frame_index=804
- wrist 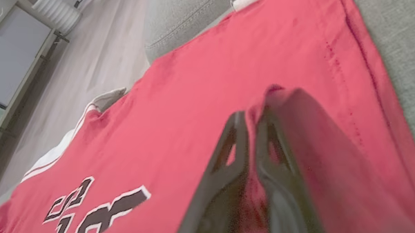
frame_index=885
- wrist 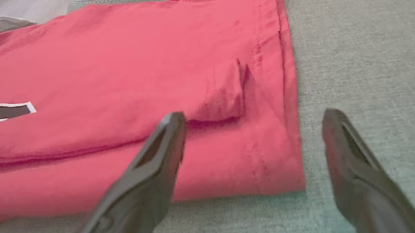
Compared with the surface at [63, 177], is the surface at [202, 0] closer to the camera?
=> no
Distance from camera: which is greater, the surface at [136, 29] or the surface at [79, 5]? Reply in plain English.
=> The surface at [79, 5] is the more distant one.
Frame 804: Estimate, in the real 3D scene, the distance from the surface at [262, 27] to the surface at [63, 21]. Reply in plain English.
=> My estimate is 3296mm.
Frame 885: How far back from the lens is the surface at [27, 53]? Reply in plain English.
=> Looks like 277mm.
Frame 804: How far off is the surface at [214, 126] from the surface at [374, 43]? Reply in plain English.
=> Best guess: 96mm.
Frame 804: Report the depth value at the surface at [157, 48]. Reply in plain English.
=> It's 537mm away.
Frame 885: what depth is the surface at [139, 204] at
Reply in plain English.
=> Approximately 79mm.
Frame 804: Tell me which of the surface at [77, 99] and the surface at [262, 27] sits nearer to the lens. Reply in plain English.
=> The surface at [262, 27], it seems.
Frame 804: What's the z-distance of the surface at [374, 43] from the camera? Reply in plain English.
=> Roughly 151mm from the viewpoint.
